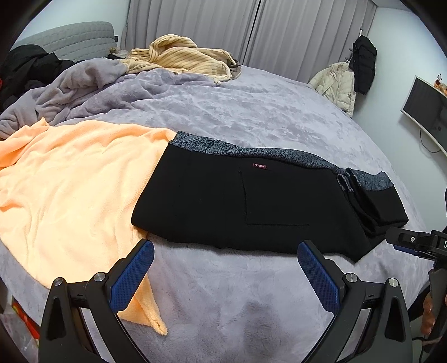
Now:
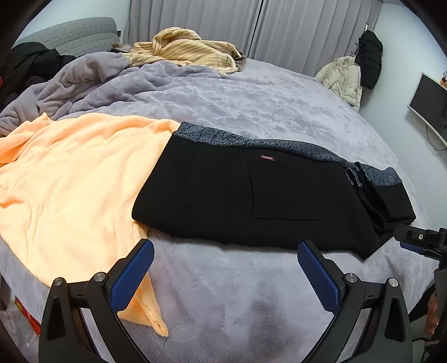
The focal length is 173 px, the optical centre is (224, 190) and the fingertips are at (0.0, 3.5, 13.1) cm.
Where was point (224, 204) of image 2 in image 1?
[218, 211]
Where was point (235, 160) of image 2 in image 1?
[229, 168]
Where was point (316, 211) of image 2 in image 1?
[306, 217]
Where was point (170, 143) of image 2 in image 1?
[167, 152]
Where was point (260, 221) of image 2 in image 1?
[252, 227]
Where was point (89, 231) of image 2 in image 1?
[90, 235]
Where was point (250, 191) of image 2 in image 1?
[243, 198]
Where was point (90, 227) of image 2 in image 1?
[91, 232]
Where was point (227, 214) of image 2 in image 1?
[221, 220]
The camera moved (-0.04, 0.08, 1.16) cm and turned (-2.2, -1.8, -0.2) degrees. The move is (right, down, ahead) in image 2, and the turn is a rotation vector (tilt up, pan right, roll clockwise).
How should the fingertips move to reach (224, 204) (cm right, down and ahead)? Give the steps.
Match in image 1: (218, 211)
Lens distortion: small
Corrected for the turn = (218, 211) rotated by (2.2, 1.8, 0.2) degrees = (223, 204)
Shift in x = 223 − 224 = -1 px, too small to triangulate
Depth by eye ≈ 18.7 cm
Right of the camera = (x − centre x) × depth ÷ focal length = (224 − 224) × 18.7 ÷ 173 = 0.0 cm
Down from the camera = (y − centre y) × depth ÷ focal length = (204 − 190) × 18.7 ÷ 173 = 1.5 cm
Offset = (right, down, depth) − fingertips = (0.0, 1.5, 18.7) − (0.0, 3.5, 13.1) = (0.0, -2.0, 5.6) cm
Between the fingers? no
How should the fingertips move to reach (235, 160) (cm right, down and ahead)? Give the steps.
Match in image 1: (229, 168)
Lens distortion: small
Corrected for the turn = (229, 168) rotated by (2.2, 1.8, 0.2) degrees = (235, 161)
Shift in y = 161 − 160 = 1 px, too small to triangulate
Depth by eye ≈ 23.7 cm
Right of the camera = (x − centre x) × depth ÷ focal length = (235 − 224) × 23.7 ÷ 173 = 1.5 cm
Down from the camera = (y − centre y) × depth ÷ focal length = (160 − 190) × 23.7 ÷ 173 = -4.1 cm
Offset = (right, down, depth) − fingertips = (1.5, -4.1, 23.7) − (0.0, 3.5, 13.1) = (1.5, -7.6, 10.6) cm
Between the fingers? no
